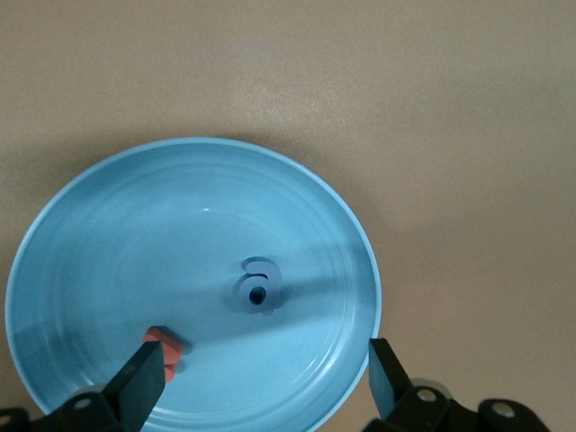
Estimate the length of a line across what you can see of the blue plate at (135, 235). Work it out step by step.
True size ≈ 19.2 cm
Edges: (7, 285), (380, 285)
Size in the image = 380 - 7 = 373 px
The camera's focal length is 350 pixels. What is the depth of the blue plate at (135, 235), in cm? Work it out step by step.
Depth = focal length · true size / size in the image = 350 · 19.2 / 373 = 18.0 cm
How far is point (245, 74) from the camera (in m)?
0.190
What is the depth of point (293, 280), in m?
0.213
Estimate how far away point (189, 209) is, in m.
0.196
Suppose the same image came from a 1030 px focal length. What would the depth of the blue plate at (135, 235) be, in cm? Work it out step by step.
Depth = focal length · true size / size in the image = 1030 · 19.2 / 373 = 53.0 cm
